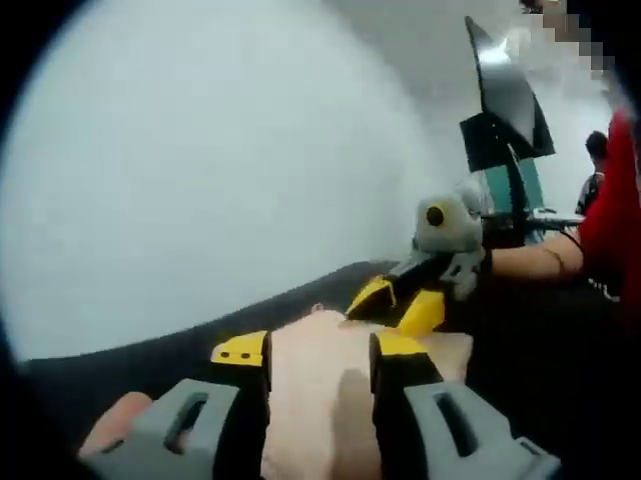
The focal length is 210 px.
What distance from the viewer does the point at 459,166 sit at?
71.81 inches

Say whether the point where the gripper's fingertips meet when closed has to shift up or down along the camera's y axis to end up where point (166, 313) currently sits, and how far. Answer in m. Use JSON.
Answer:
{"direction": "down", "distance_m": 0.084}

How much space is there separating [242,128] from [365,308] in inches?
18.61

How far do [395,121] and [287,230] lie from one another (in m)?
1.112

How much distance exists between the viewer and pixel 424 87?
164.4cm

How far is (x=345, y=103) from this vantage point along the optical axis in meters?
0.758

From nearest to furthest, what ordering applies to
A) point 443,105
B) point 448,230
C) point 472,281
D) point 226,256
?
point 472,281 < point 448,230 < point 226,256 < point 443,105

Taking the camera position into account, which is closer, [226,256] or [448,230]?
[448,230]

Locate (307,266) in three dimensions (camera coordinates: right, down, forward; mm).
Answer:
(-48, 70, 582)

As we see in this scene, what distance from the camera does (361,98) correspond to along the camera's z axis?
86.2 centimetres

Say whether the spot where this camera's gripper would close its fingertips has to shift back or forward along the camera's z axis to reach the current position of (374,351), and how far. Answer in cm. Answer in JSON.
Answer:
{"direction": "back", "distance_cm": 3.1}

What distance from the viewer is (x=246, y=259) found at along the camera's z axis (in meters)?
0.444

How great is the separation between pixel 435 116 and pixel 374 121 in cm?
141.8

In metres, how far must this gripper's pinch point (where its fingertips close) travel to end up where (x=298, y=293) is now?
0.370

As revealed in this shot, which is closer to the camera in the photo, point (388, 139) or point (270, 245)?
point (270, 245)

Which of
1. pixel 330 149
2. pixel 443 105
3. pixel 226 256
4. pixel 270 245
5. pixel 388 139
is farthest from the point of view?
pixel 443 105

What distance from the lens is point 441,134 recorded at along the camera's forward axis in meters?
1.789

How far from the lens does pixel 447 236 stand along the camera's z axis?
0.675 feet

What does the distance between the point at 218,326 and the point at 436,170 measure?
85.96 inches

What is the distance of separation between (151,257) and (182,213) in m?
0.105

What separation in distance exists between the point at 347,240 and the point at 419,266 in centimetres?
50.7

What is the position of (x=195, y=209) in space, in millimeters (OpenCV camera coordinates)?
(-254, -62, 358)

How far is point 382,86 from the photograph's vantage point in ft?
3.553

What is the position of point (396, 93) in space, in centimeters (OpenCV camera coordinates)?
(54.3, -113.3, 126.8)

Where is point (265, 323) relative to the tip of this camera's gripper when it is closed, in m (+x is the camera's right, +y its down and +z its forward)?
(-0.097, 0.088, 0.205)

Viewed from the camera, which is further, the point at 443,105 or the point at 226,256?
the point at 443,105

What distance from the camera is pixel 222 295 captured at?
393mm
